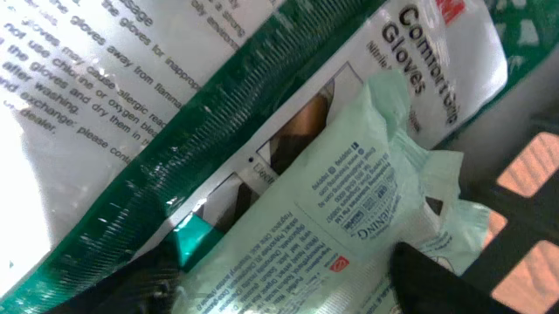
sideways offset the green-and-white packet @ column 344, row 206 vs gripper
Answer:
Right 19 millimetres
